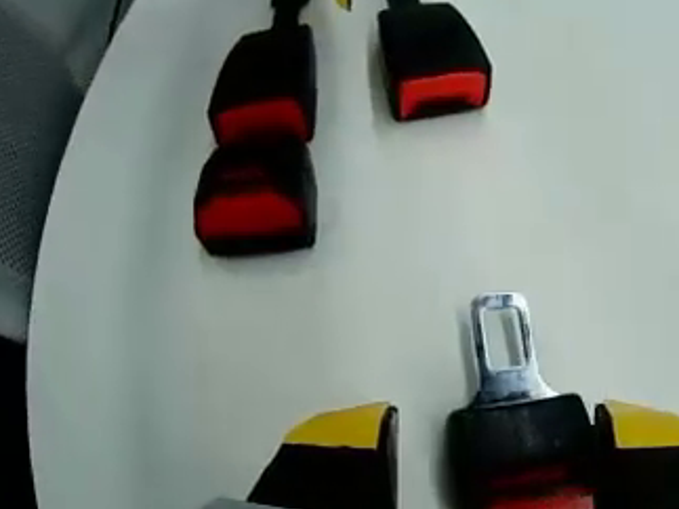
Query: Identify the one closer to the camera: point [331, 1] or point [549, 196].
Result: point [549, 196]
Query: depth from camera for point [587, 329]
(Unit: cm)
Result: 16.0
Query: What is the true 3D distance from point [150, 299] to point [549, 196] in cm?
Result: 19.5
Query: What's the distance to point [152, 240] from the camera position in cm?
Result: 21.2
Query: Is point [150, 299] less than 40 centimeters out from the lens? Answer yes or no.
Result: Yes
Query: Quick check: how far is point [673, 135] from point [587, 329] in cm?
Result: 13.8
Query: does point [673, 135] exceed 30 centimeters in distance from the camera
Answer yes or no.
Result: No
Query: distance from camera to point [574, 373] in cm?
Result: 15.4
